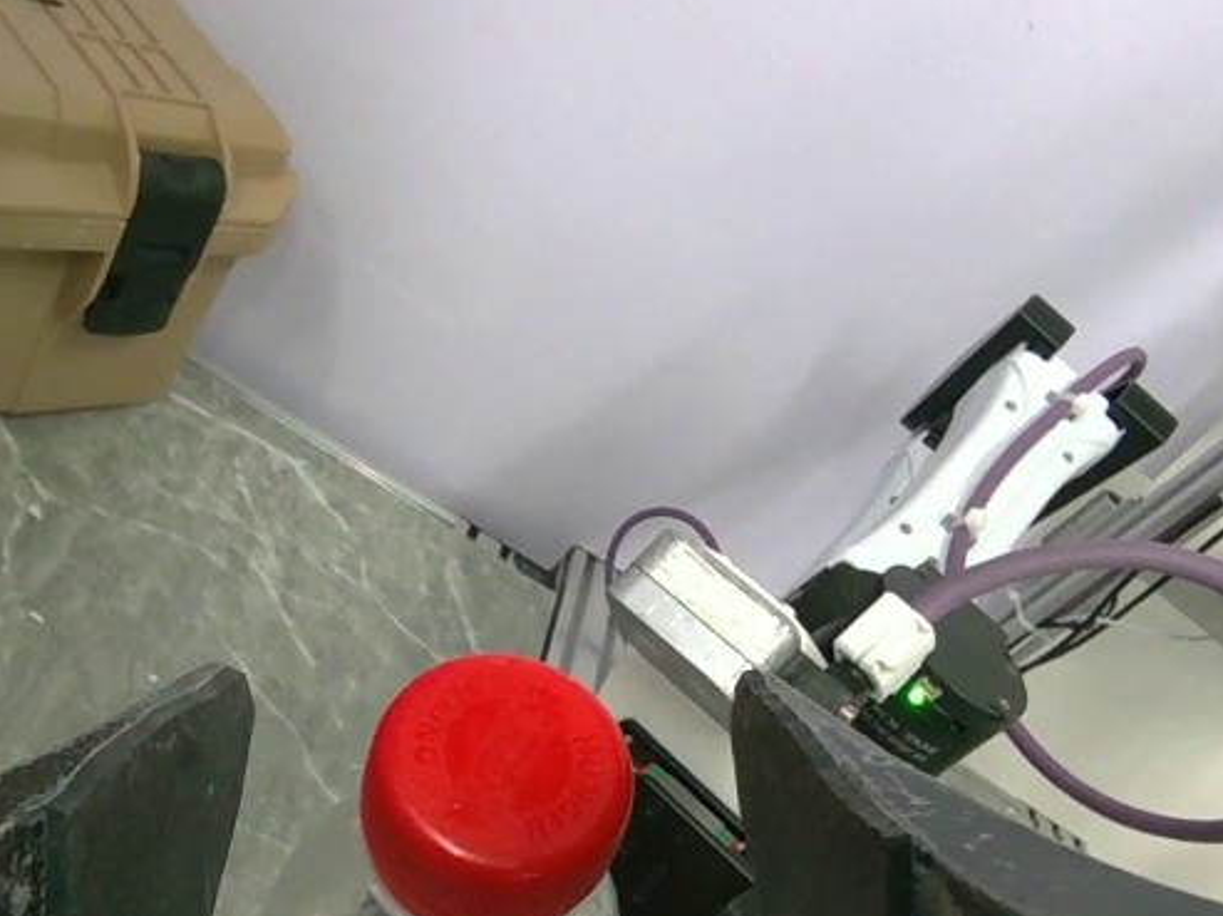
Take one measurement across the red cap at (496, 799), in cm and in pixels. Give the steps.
Actual span ≈ 3.1 cm
Opposite edges: (375, 739), (611, 856)
Apparent span = √((611 - 375)² + (856 - 739)²) = 263 px
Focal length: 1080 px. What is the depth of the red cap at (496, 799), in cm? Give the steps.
Distance = focal length × actual span / apparent span = 1080 × 3.1 / 263 = 12.7 cm
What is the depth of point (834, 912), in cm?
9.5
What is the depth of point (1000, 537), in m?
0.447
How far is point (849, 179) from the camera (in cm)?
66.4
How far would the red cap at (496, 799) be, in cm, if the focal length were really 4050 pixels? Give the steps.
Distance = focal length × actual span / apparent span = 4050 × 3.1 / 263 = 47.7 cm
